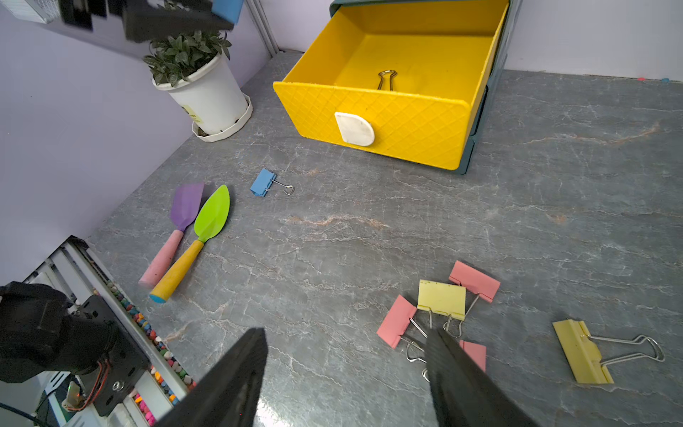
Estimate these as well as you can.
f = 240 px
Operator: My fingers vs the pale yellow binder clip at column 441, row 298: how far apart, left to right?
A) left 0.111 m
B) right 0.111 m
Robot: B
Operator: Teleop check — nudging the hand 0.31 m forward, would it still be short of the pale yellow binder clip at column 441, row 298?
A) No
B) Yes
Robot: A
